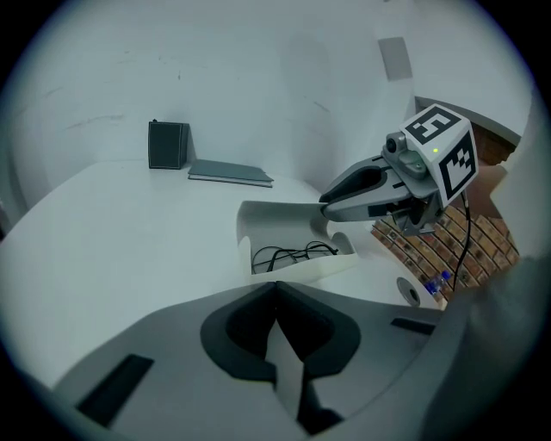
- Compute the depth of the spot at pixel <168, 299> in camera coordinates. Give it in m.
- ~0.085 metres
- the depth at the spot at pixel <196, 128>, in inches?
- ~12.8 inches
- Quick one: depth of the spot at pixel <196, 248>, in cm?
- ~14.0 centimetres
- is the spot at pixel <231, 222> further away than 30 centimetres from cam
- nope
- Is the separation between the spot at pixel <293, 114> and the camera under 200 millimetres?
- nope
